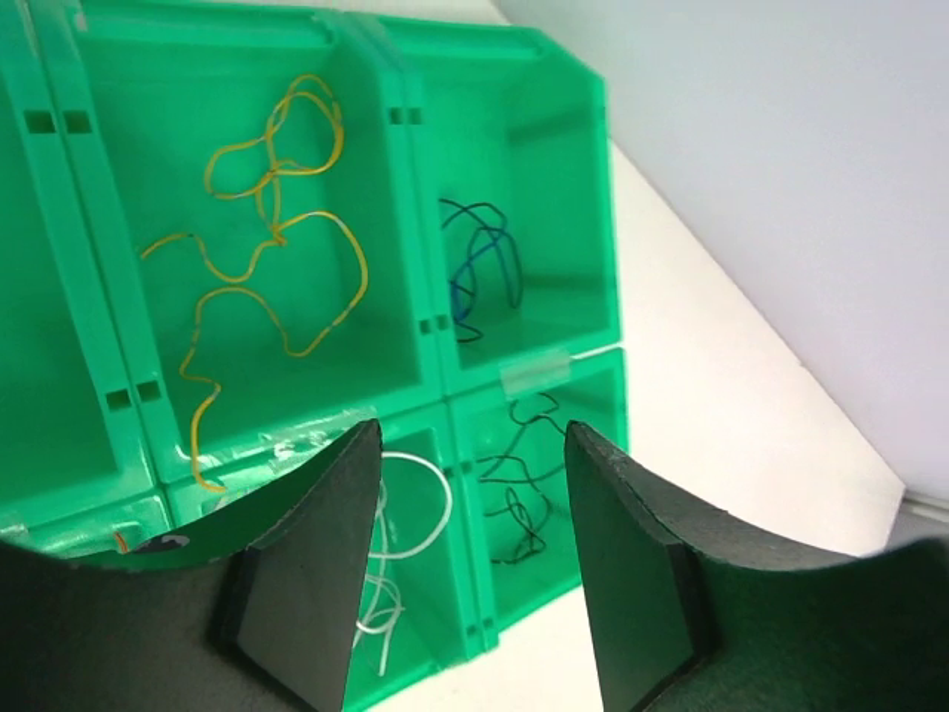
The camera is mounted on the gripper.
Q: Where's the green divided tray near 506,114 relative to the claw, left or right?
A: Right.
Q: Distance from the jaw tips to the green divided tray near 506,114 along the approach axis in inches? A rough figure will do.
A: ~10 inches.
